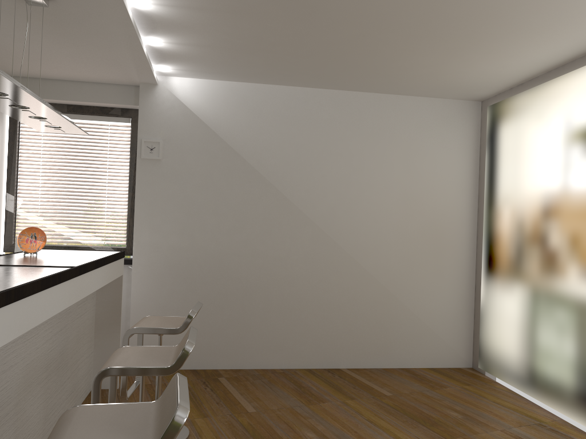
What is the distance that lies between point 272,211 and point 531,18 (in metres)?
2.70

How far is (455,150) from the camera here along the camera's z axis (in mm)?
5203

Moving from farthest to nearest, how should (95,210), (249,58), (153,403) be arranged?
(95,210)
(249,58)
(153,403)

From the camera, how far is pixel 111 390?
103 inches

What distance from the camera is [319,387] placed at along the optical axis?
4.41m

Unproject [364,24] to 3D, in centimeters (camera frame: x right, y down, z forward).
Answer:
(47, -130, 337)

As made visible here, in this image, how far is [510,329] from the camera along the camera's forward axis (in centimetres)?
456

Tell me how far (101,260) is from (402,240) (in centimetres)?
296

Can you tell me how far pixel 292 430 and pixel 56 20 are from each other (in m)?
3.13

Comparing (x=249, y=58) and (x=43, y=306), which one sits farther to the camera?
(x=249, y=58)

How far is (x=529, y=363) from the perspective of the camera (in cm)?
427

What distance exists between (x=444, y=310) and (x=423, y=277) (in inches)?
16.0

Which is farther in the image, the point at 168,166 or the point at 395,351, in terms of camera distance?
the point at 395,351

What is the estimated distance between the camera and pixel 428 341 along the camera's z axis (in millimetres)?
5153

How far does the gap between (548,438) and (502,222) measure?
1949mm

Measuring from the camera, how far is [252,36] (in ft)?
12.0

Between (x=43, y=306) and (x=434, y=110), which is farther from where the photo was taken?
(x=434, y=110)

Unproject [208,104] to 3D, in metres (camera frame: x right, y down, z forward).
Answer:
(-0.81, -1.09, 4.82)

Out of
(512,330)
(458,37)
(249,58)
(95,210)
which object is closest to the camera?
(458,37)

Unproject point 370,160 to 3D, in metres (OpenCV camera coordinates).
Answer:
(0.77, -0.59, 5.06)

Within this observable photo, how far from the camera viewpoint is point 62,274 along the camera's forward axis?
97.2 inches

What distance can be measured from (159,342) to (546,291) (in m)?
3.02

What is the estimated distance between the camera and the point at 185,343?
2350mm
